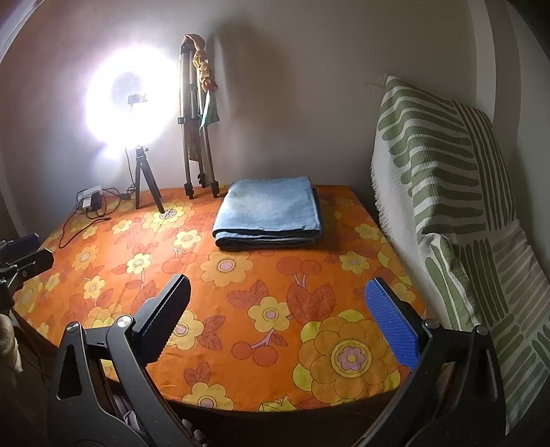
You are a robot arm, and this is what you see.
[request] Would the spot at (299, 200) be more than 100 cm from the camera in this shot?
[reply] no
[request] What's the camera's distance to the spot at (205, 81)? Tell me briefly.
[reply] 43.9 cm.
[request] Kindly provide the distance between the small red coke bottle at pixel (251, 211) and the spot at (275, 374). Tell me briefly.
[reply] I can't spot any small red coke bottle.
